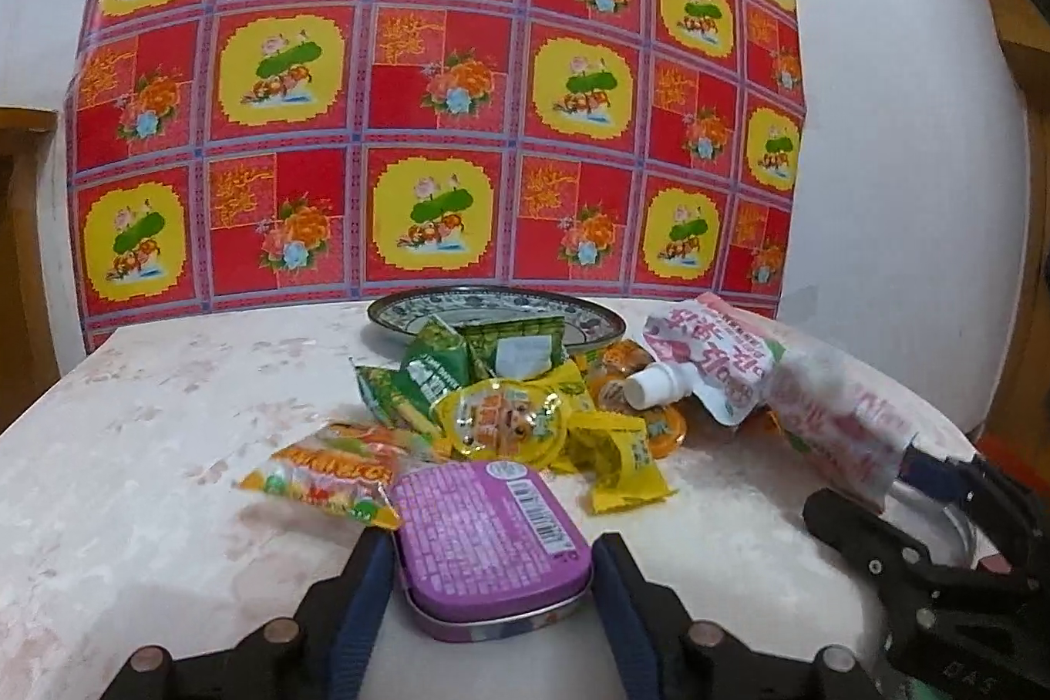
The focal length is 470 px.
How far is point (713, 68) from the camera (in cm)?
40.0
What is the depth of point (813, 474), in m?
0.184
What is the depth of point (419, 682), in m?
0.095
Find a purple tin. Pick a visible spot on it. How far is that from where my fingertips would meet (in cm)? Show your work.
Where the fingertips would meet: at (488, 540), depth ≈ 13.1 cm
Purple tin: at (489, 541), depth ≈ 11.6 cm
Ahead = object depth − fingertip depth = 11.6 − 13.1 = -1.5 cm
Right of the fingertips ≈ 0.0 cm
Down from the fingertips ≈ -0.4 cm
Straight-line distance = √(ahead² + right² + down²) = √((-1.5)² + 0.0² + (-0.4)²) = 1.6 cm
